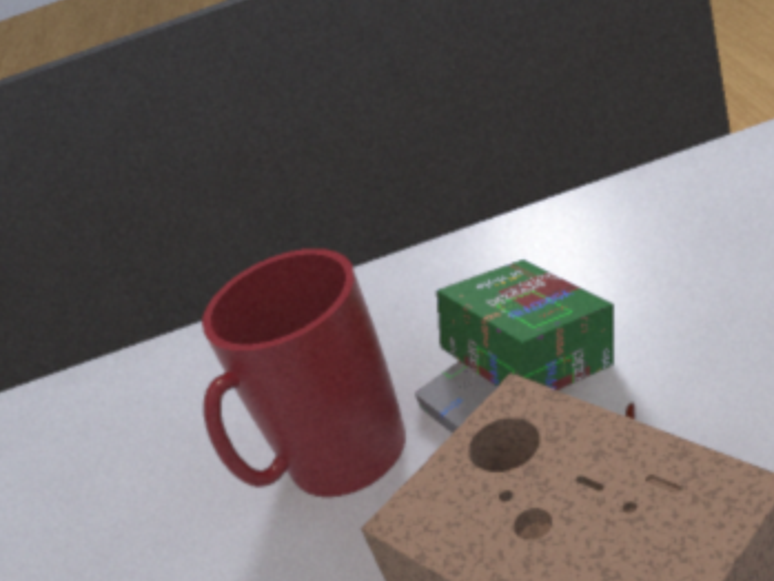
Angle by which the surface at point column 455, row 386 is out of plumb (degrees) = 90
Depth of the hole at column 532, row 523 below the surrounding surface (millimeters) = 10
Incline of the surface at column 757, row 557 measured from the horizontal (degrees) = 90
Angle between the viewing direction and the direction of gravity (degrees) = 57
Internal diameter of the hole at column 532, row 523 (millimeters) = 18
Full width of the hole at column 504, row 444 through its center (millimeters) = 37
